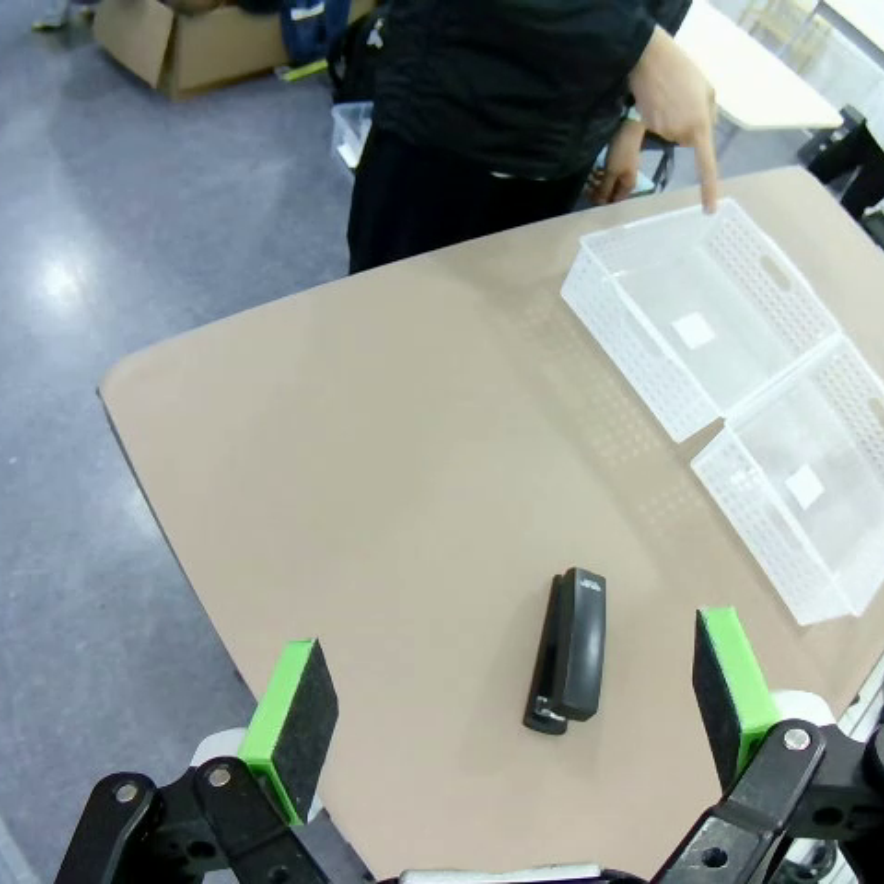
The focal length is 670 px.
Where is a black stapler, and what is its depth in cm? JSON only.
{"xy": [571, 649], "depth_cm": 43.4}
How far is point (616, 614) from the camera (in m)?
0.51
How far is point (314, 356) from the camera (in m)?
0.54
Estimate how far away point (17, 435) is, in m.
1.27
